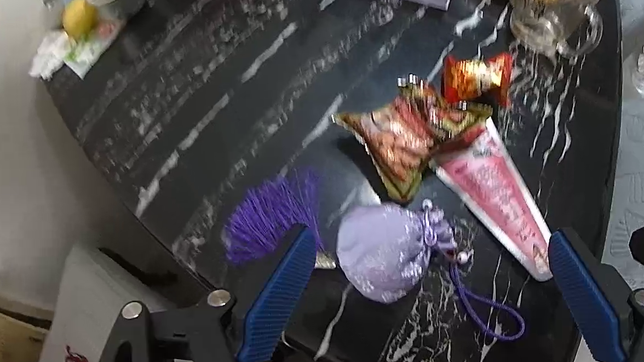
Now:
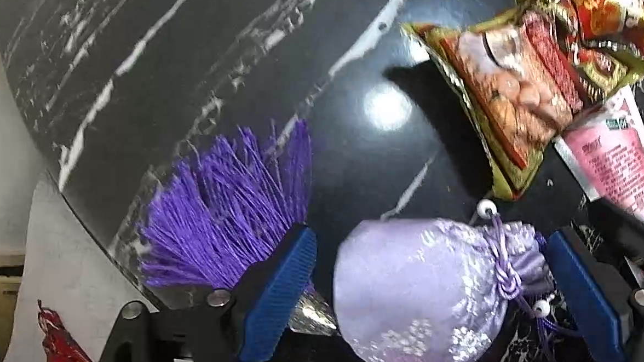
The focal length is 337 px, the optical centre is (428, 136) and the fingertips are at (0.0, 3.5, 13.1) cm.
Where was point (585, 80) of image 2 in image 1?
[439, 129]
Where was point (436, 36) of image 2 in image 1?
[351, 119]
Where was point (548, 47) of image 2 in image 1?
[408, 115]
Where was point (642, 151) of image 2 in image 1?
[505, 168]
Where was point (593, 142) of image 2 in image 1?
[462, 166]
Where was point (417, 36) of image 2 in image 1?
[342, 120]
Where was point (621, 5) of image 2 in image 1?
[477, 78]
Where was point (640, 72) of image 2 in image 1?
[487, 117]
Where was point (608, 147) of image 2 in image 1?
[473, 168]
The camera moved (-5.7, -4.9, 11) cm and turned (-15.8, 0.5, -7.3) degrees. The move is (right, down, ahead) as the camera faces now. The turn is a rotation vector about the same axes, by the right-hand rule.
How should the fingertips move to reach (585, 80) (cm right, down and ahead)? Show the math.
In image 1: (439, 129)
Lens distortion: too large to triangulate
Estimated depth ~ 13.3 cm
Right of the camera ~ 6.8 cm
Down from the camera ~ -2.4 cm
From the fingertips = (right, down, depth) - fingertips = (6.8, -2.4, 13.3) - (0.0, 3.5, 13.1) = (6.8, -5.9, 0.2) cm
Between the fingers? no
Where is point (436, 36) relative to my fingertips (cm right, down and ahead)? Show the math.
In image 1: (351, 119)
Lens distortion: small
Without the rotation = (351, 119) rotated by (15.8, -0.5, 7.3) degrees = (352, 11)
Parallax in x = 352 - 436 = -84 px
Pixels from centre = 352 - 428 = -76 px
Depth = (focal length * move right - pixels from centre * move ahead) / parallax = (337 * (-5.7) - (-76) * 11) / (-84) = (-1920.9 - (-836)) / (-84) = -1084.9 / (-84) = 12.9 cm
Right of the camera = (x - centre x) * depth / focal length = (436 - 428) * 12.9 / 337 = 0.3 cm
Down from the camera = (y - centre y) * depth / focal length = (36 - 136) * 12.9 / 337 = -3.8 cm
From the fingertips = (right, down, depth) - fingertips = (0.3, -3.8, 12.9) - (0.0, 3.5, 13.1) = (0.3, -7.3, -0.2) cm
Between the fingers? no
